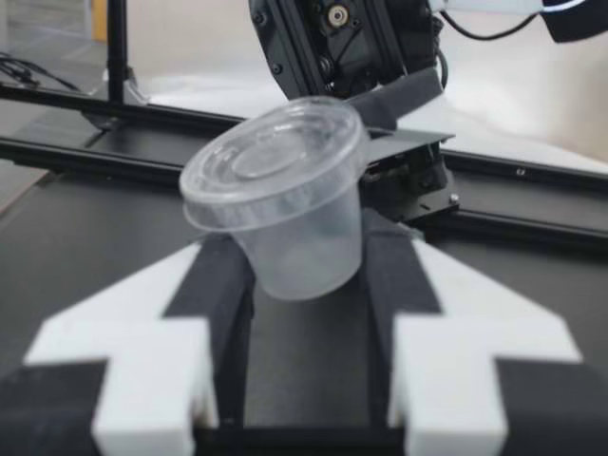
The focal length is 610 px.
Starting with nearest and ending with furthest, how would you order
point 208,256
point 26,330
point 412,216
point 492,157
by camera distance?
1. point 208,256
2. point 26,330
3. point 412,216
4. point 492,157

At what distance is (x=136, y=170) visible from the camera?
2.071 ft

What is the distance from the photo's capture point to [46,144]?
0.65m

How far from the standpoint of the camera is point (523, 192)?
717 mm

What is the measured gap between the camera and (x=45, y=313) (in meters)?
0.43

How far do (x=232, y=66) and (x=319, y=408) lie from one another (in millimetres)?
592

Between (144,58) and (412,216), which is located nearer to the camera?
(412,216)

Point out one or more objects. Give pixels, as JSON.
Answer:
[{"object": "cup", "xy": [286, 210]}]

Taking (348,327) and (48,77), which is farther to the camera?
(48,77)

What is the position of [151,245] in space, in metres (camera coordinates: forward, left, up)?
(0.522, 0.128, -0.007)

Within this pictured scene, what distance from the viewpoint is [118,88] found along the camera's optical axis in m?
0.78

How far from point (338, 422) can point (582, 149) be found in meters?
0.69

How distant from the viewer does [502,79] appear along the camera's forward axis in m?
0.86

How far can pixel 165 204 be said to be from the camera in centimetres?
59.0

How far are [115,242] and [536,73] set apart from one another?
0.64m

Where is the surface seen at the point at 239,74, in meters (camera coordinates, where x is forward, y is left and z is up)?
(0.854, 0.085, 0.230)

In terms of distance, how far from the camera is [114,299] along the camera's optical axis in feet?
0.26

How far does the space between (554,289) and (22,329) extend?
0.44m
